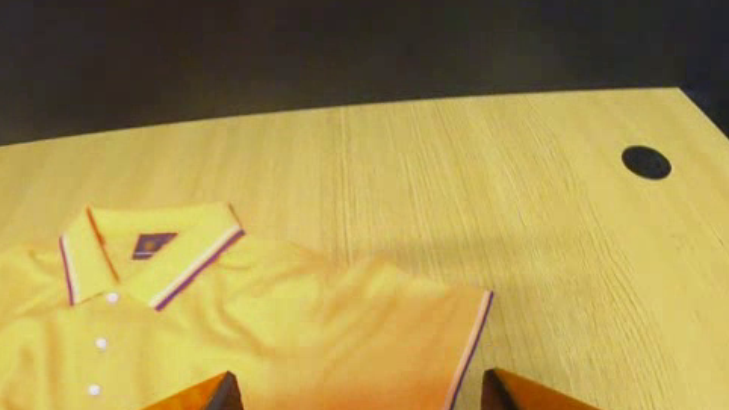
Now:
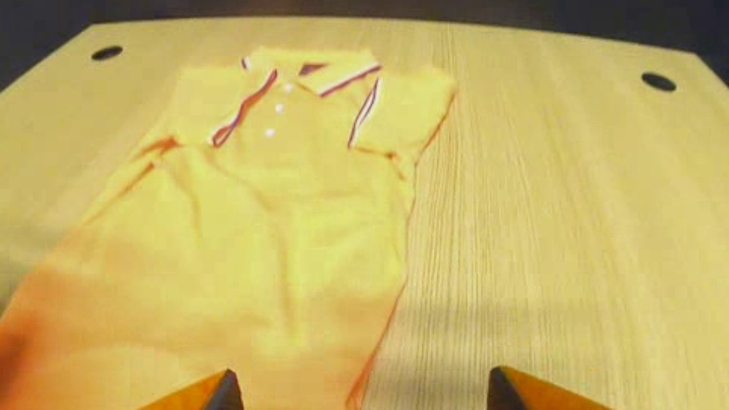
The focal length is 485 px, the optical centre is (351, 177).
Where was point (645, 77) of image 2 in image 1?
[631, 164]
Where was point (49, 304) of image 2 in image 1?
out of view
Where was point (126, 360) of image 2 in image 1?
out of view
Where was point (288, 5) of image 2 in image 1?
[123, 110]
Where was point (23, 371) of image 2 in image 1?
out of view
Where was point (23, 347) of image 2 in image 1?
out of view
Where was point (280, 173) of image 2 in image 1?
out of view
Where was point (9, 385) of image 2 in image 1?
out of view
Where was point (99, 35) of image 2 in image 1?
out of view
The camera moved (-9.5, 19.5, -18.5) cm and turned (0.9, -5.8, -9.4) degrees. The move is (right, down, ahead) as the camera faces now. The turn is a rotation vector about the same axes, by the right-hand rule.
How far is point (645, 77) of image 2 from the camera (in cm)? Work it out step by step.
Match in image 1: (631, 164)
Lens distortion: too large to triangulate
Depth by eye: about 56.7 cm
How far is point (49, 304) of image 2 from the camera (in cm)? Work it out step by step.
Match in image 1: out of view, so can't triangulate
Depth by eye: about 28.9 cm
